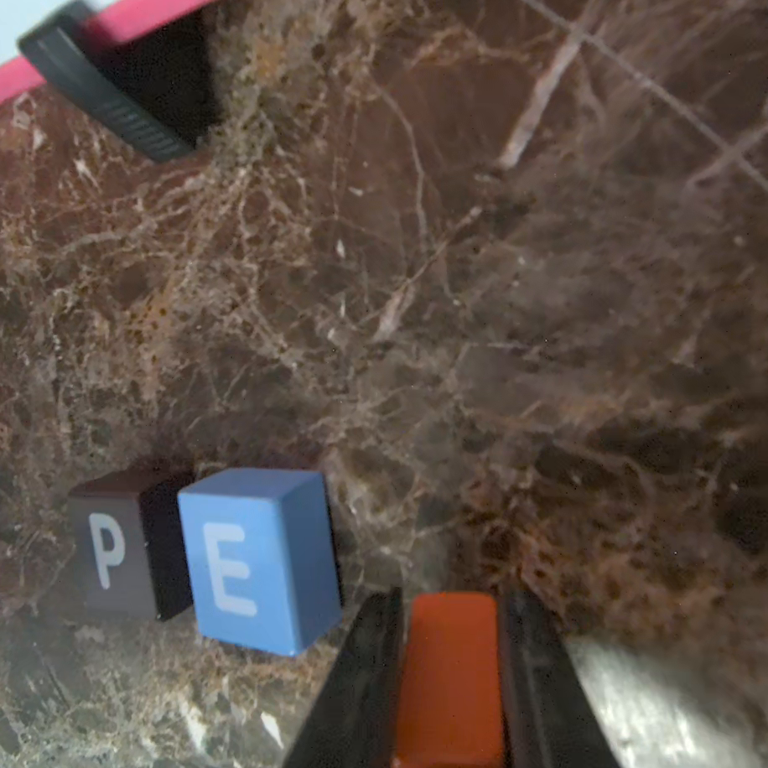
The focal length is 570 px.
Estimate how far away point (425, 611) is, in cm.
9.2
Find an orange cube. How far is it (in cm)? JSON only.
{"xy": [446, 730], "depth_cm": 7.5}
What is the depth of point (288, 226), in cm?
12.0
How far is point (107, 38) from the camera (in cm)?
10.4
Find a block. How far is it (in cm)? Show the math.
Position in the image: (256, 524)
Edge pixels: (191, 573), (333, 551)
Span in pixels = sqrt((333 - 191)**2 + (573 - 551)**2) = 144 px
Actual span ~ 3.1 cm
Distance = focal length * actual span / span in pixels = 570 * 3.1 / 144 = 12.3 cm
